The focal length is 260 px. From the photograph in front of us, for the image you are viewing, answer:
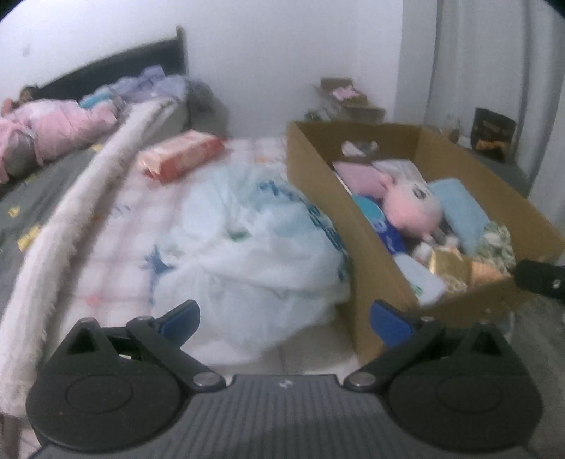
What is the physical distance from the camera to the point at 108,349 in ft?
0.207

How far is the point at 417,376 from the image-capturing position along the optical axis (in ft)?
0.183

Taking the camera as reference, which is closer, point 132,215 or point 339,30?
point 132,215

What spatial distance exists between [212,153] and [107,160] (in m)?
0.251

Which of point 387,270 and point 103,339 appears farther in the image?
point 387,270

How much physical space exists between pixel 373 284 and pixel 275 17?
2.009m

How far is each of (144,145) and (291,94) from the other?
1.464 m

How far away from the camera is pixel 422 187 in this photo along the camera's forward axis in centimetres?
32.1

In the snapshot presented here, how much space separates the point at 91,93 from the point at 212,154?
1.849m

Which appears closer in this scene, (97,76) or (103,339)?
(103,339)

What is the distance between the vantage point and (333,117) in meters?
1.688

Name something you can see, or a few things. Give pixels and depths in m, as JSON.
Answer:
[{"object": "bed", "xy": [117, 226], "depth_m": 0.380}]

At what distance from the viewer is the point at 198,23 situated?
1.311m

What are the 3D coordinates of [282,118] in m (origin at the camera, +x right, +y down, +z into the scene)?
(-0.044, -0.937, 1.908)

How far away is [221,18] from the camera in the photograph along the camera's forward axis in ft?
4.345

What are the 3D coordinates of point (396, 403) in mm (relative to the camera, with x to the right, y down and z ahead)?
(25, 38, 48)

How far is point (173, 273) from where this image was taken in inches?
8.79

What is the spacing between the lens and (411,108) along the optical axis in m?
1.431
